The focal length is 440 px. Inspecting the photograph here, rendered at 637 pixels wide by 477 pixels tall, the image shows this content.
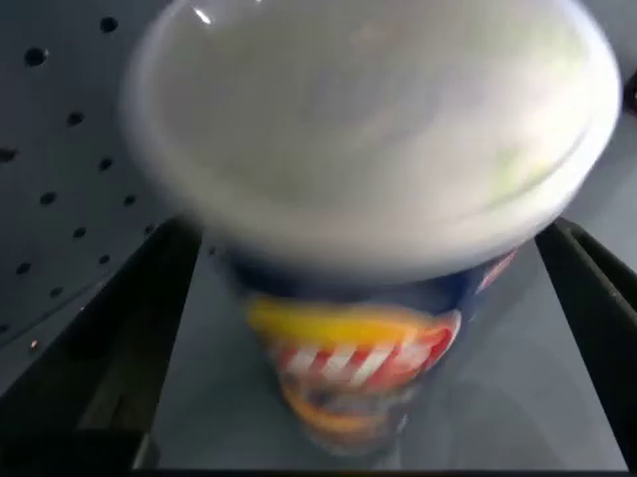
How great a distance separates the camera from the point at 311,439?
8.75 inches

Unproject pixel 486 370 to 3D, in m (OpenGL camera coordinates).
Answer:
(0.096, -0.075, -0.240)

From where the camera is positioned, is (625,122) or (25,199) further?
(625,122)

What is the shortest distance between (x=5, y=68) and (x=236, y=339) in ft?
0.56

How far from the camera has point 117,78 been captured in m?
0.18

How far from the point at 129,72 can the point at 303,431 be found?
0.19 m

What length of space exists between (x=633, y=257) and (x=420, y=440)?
0.19 meters

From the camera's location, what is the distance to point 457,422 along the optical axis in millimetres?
225

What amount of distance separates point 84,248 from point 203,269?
0.08m

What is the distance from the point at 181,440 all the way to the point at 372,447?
3.96 inches

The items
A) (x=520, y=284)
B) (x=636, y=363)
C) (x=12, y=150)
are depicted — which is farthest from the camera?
(x=520, y=284)

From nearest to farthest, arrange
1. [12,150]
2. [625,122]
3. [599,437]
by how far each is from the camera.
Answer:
[12,150] → [599,437] → [625,122]

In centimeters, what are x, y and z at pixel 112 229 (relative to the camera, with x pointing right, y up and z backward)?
(-10.2, 0.4, -22.3)

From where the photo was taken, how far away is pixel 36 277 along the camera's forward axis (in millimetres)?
210

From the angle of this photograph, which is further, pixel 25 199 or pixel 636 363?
pixel 25 199

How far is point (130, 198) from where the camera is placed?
22.3 centimetres

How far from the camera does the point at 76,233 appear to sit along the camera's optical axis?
0.21 meters

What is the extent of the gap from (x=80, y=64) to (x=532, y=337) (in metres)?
0.26

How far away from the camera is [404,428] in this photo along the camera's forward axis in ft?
0.74

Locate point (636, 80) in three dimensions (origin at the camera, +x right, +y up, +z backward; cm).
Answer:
(25.6, 12.7, -33.8)

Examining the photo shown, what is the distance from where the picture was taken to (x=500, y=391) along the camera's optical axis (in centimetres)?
23.3

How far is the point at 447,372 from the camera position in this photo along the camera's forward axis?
0.789 feet
